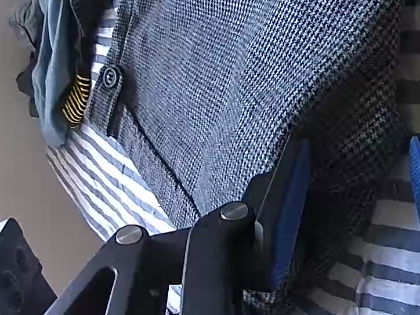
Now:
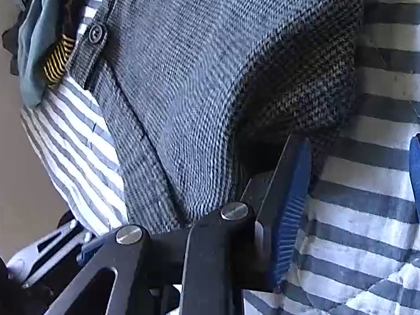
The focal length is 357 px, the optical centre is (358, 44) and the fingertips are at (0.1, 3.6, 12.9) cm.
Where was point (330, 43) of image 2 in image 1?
[368, 86]
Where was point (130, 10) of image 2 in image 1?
[142, 49]
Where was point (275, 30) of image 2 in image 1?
[304, 78]
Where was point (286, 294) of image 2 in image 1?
out of view
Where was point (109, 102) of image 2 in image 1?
[135, 149]
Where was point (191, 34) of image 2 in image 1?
[210, 75]
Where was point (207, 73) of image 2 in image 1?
[236, 124]
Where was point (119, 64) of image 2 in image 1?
[139, 107]
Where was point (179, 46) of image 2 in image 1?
[199, 88]
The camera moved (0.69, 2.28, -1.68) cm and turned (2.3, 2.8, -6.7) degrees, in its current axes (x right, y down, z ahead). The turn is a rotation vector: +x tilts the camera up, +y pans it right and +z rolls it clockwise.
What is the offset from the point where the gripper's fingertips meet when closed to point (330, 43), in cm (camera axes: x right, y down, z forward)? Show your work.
Match in image 1: (368, 86)
Lens distortion: small
Without the rotation = (368, 86) rotated by (-2.3, -2.8, 6.7) degrees = (345, 100)
Shift in y = 100 - 43 = 57 px
Pixels from centre = 100 - 44 = 56 px
Depth = (focal length × move down - pixels from centre × move ahead) / shift = (357 × 2.28 - 56 × (-1.68)) / 57 = (813.96 - (-94.08)) / 57 = 908.04 / 57 = 15.9 cm
Right of the camera = (x - centre x) × depth / focal length = (330 - 358) × 15.9 / 357 = -1.2 cm
Down from the camera = (y - centre y) × depth / focal length = (43 - 44) × 15.9 / 357 = 0.0 cm
From the fingertips = (right, down, depth) - fingertips = (-1.2, 0.0, 15.9) - (0.1, 3.6, 12.9) = (-1.3, -3.6, 3.0) cm
If I closed now, would that point be between the fingertips? no
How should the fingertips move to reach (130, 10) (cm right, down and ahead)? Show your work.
Match in image 1: (142, 49)
Lens distortion: too large to triangulate
Depth by eye ≈ 24.2 cm
Right of the camera ≈ -18.1 cm
Down from the camera ≈ -2.7 cm
From the fingertips = (right, down, depth) - fingertips = (-18.1, -2.7, 24.2) - (0.1, 3.6, 12.9) = (-18.2, -6.3, 11.3) cm
If I closed now, would that point be between the fingertips? no
